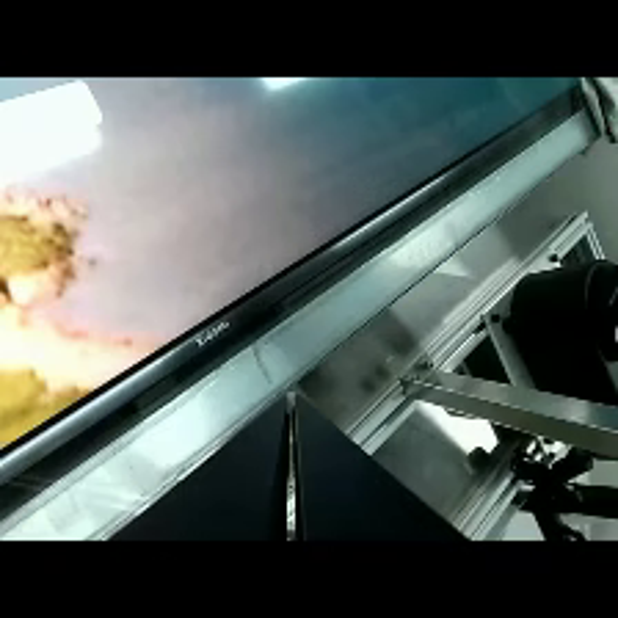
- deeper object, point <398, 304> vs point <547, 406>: Point <398, 304>.
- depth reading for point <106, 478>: 374 millimeters.
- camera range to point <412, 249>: 565 millimeters.
